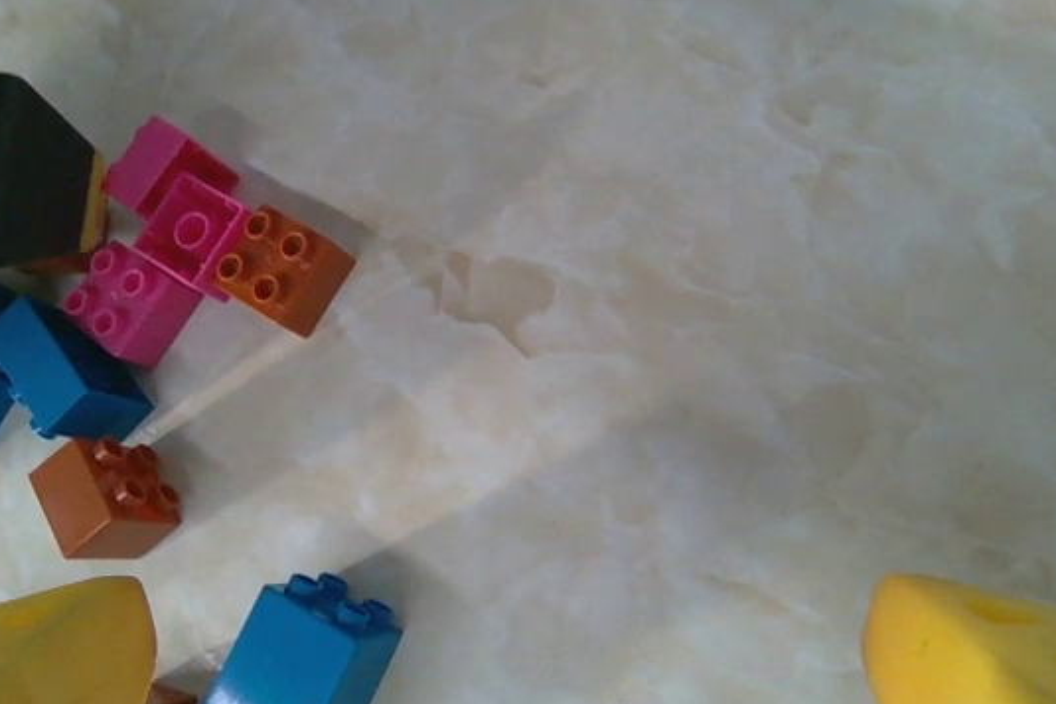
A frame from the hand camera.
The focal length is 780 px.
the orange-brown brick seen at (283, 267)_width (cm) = 3.5
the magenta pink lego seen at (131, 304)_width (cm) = 3.5
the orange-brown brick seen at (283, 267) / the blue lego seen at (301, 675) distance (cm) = 12.1
